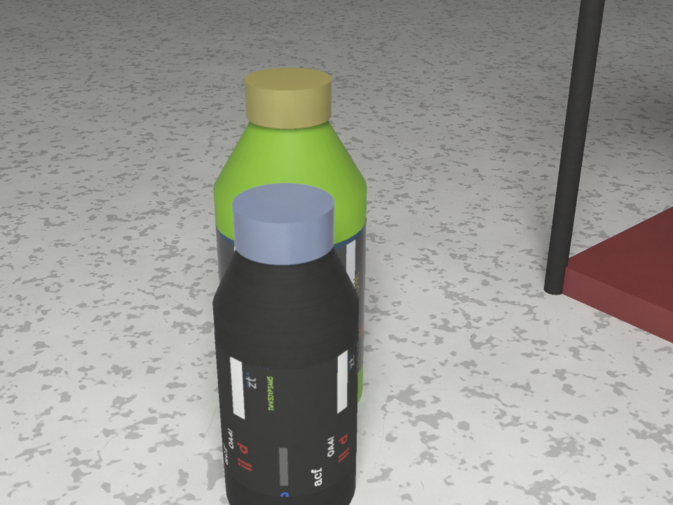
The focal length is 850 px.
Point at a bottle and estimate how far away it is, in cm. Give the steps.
Pixel: (287, 353)
Opposite edges: (215, 344), (357, 344)
Size in the image = 357 - 215 = 142 px
Physical size ≈ 4.4 cm
Depth = focal length × physical size / size in the image = 850 × 4.4 / 142 = 26.3 cm
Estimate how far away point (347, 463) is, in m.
0.279
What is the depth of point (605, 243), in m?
0.437
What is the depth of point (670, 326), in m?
0.379
